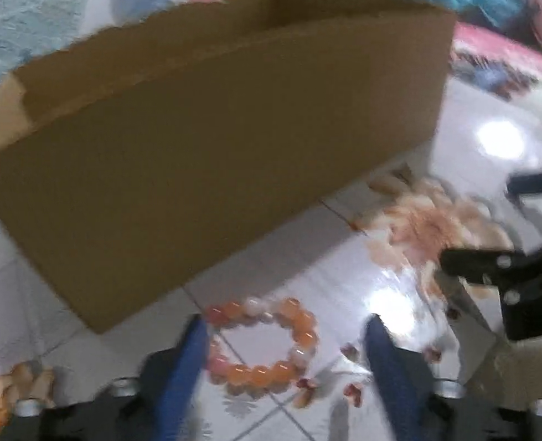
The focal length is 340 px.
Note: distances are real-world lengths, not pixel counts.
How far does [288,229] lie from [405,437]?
151 millimetres

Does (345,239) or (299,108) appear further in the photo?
(345,239)

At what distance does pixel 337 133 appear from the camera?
7.34 inches

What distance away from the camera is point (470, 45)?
1.274 feet

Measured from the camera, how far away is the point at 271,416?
0.420 ft

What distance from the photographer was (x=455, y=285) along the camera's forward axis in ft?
0.537

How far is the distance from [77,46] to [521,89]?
0.458m

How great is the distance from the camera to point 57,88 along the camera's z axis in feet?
0.820

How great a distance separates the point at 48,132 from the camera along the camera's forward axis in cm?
9.4

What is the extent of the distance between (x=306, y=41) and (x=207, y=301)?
136 millimetres

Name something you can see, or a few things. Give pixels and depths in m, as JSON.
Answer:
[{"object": "open cardboard box", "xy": [199, 134], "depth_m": 0.133}, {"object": "flower-print table", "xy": [282, 433], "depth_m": 0.122}]

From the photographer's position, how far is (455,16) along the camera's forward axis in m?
0.190

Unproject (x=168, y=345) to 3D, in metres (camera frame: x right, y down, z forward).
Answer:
(-0.051, 0.061, 0.156)

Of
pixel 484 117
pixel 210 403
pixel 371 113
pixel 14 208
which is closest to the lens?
pixel 14 208

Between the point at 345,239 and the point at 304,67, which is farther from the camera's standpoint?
the point at 345,239

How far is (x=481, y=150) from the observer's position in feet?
0.806

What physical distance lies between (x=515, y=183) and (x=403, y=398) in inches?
8.17

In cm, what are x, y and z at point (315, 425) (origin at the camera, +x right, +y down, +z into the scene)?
(1.8, 8.6, 12.3)
